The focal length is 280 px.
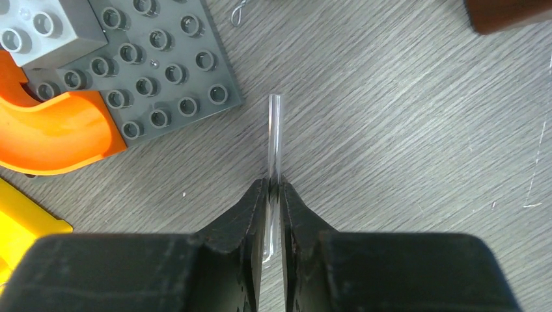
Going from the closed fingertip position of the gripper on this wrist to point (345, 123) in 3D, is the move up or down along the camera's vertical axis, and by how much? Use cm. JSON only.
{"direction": "up", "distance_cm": 3.3}

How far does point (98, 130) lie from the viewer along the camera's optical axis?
5.18 inches

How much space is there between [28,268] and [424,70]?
149mm

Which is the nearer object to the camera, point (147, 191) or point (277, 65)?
point (277, 65)

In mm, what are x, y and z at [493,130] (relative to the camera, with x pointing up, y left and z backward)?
(13, -105, -136)

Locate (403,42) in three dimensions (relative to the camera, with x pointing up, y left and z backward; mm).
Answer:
(53, -58, -129)

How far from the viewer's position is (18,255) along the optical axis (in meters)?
0.160

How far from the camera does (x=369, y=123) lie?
140mm

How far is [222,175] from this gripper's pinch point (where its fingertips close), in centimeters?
2.8

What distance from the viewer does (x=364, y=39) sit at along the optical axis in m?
0.130

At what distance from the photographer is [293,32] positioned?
13.2cm

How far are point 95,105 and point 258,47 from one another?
80mm

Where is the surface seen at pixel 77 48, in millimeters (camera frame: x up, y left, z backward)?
(47, 87, -120)

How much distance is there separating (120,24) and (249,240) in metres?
0.113

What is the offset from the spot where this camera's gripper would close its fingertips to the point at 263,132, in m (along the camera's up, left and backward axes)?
(0.029, 0.004, 0.004)

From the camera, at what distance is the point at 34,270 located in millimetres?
31

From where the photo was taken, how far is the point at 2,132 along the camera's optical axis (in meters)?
0.131

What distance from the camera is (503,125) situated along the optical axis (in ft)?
0.441

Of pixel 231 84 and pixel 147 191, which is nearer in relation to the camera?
pixel 231 84

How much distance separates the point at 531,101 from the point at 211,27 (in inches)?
6.01

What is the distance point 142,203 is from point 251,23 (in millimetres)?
115

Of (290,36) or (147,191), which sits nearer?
(290,36)

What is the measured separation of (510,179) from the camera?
0.141m

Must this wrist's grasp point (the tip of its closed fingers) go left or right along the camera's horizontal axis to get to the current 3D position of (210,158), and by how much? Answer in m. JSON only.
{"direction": "left", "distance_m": 0.033}

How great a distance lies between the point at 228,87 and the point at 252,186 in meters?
0.048
